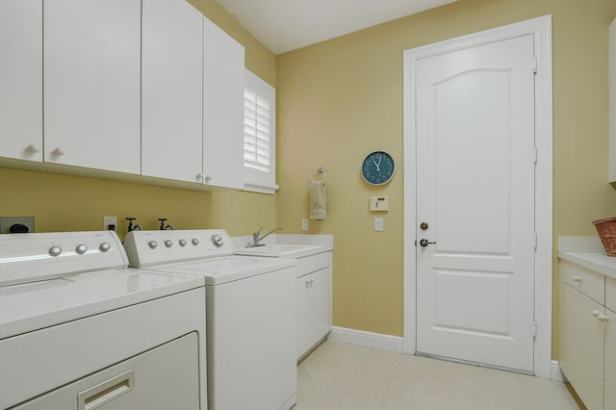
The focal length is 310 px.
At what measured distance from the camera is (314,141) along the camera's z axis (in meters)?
3.03

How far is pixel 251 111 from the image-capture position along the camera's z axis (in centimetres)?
282

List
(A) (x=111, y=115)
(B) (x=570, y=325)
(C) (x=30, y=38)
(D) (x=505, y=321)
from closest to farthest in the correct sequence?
(C) (x=30, y=38), (A) (x=111, y=115), (B) (x=570, y=325), (D) (x=505, y=321)

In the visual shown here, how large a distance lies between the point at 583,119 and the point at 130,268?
2919mm

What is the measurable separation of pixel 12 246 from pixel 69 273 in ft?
0.69

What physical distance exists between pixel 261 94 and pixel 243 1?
75cm

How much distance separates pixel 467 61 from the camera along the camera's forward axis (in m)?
2.43

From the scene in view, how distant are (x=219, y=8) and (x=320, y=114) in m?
1.19

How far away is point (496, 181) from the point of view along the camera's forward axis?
7.60 feet

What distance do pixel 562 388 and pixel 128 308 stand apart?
2596 mm

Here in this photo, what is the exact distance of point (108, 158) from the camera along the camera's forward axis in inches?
52.9

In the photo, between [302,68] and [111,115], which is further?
[302,68]

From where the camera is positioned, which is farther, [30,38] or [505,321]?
[505,321]

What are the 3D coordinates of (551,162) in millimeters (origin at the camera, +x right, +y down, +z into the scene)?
(1681, -295, 2158)

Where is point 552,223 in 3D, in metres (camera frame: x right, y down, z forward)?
(1.68, 0.13, 2.15)

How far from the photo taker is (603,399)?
1.46 meters

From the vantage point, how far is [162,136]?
158 centimetres

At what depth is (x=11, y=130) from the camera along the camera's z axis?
3.46 ft

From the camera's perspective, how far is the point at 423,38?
258 centimetres

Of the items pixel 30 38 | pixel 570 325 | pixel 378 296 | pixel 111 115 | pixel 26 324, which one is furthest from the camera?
pixel 378 296

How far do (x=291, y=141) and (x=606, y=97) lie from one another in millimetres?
2389

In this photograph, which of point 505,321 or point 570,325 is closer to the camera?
point 570,325

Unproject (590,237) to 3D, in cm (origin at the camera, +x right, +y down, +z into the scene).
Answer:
(186, 21, 206)
